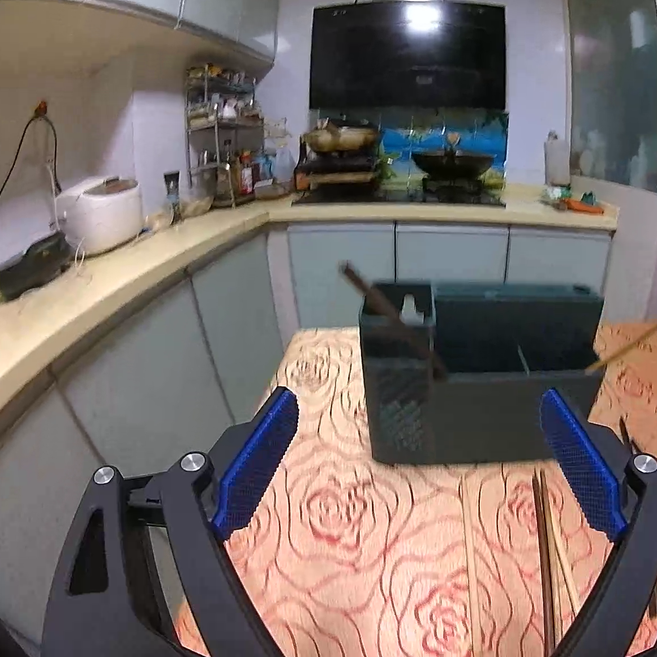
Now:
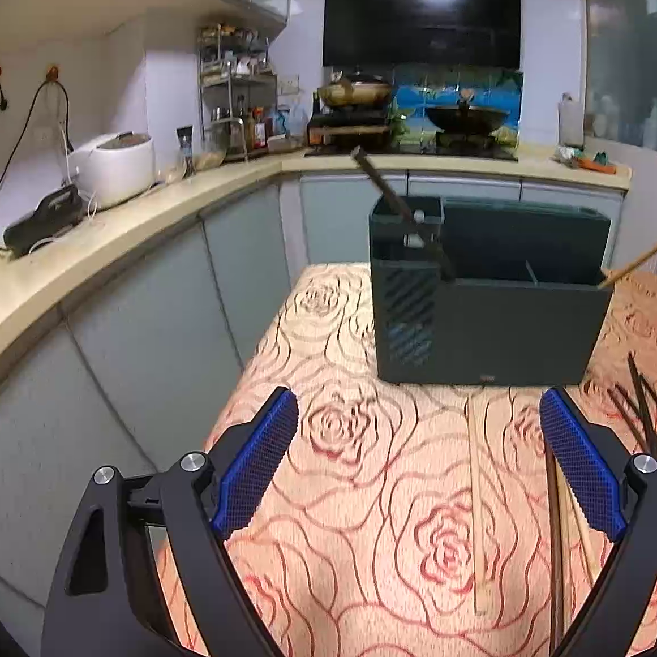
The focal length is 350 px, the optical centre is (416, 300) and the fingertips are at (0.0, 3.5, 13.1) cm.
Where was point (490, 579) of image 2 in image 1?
[487, 650]
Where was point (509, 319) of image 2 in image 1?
[500, 408]
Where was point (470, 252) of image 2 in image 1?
[461, 336]
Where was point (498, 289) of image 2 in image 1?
[490, 384]
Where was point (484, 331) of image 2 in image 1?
[476, 420]
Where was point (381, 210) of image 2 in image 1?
[369, 311]
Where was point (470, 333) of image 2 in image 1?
[462, 422]
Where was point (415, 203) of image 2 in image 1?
[404, 291]
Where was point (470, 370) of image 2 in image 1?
[463, 453]
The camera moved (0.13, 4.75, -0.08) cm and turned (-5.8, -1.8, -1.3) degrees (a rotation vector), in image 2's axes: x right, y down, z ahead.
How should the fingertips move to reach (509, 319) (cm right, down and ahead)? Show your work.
Match in image 1: (500, 408)
Lens distortion: too large to triangulate
Depth ~ 28.3 cm
Right of the camera ~ 7.7 cm
Down from the camera ~ 1.6 cm
From the fingertips = (right, down, depth) - fingertips = (7.7, 1.6, 28.3) - (0.0, 3.5, 13.1) = (7.7, -1.9, 15.2) cm
If I closed now, would that point be between the fingertips? no
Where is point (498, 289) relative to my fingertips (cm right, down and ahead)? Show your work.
Match in image 1: (490, 384)
Lens distortion: small
With the camera's turn undone = (490, 384) rotated by (5.8, 1.8, 1.3) degrees = (499, 349)
Disparity in y = 349 - 289 = 60 px
Pixels from centre = 349 - 300 = 49 px
Depth = (focal length * move down - pixels from centre * move ahead) / disparity = (350 * 4.75 - 49 * (-0.08)) / 60 = (1662.5 - (-3.92)) / 60 = 1666.42 / 60 = 27.8 cm
Right of the camera = (x - centre x) * depth / focal length = (498 - 416) * 27.8 / 350 = 6.5 cm
Down from the camera = (y - centre y) * depth / focal length = (289 - 300) * 27.8 / 350 = -0.9 cm
From the fingertips = (right, down, depth) - fingertips = (6.5, -0.9, 27.8) - (0.0, 3.5, 13.1) = (6.5, -4.4, 14.7) cm
If I closed now, would that point be between the fingertips? no
